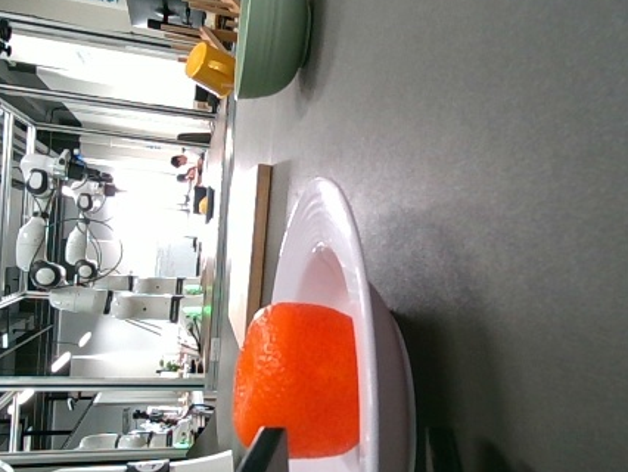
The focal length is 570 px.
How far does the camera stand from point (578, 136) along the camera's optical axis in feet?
0.44

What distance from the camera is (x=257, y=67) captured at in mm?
501

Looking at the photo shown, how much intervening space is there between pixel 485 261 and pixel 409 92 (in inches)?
4.28

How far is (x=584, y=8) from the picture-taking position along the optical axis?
0.14 m

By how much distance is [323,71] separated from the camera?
44.4 centimetres

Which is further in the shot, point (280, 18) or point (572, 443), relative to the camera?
point (280, 18)

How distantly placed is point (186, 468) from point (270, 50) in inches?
22.43

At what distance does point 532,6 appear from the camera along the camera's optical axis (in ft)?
0.52

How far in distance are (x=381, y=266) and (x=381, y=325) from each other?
9.2cm

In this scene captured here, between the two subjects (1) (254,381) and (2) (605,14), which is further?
(1) (254,381)

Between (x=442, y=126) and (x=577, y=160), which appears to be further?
(x=442, y=126)

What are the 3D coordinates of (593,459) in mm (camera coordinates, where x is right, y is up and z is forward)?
(62, -49, 117)

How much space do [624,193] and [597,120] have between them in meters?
0.02

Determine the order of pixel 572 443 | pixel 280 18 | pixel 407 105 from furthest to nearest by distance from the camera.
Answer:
1. pixel 280 18
2. pixel 407 105
3. pixel 572 443

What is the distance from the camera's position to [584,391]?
0.400 ft

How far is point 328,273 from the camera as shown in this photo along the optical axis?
28.2 cm

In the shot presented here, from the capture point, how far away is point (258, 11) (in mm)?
481

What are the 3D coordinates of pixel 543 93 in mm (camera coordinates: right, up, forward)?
(62, 39, 150)

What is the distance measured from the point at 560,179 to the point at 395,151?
0.13 m

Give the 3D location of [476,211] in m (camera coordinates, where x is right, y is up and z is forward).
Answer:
(0.053, 0.008, 0.181)

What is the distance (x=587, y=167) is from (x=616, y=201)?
14 mm

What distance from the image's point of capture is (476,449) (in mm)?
166

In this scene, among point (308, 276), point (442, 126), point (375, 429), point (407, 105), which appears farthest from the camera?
point (308, 276)
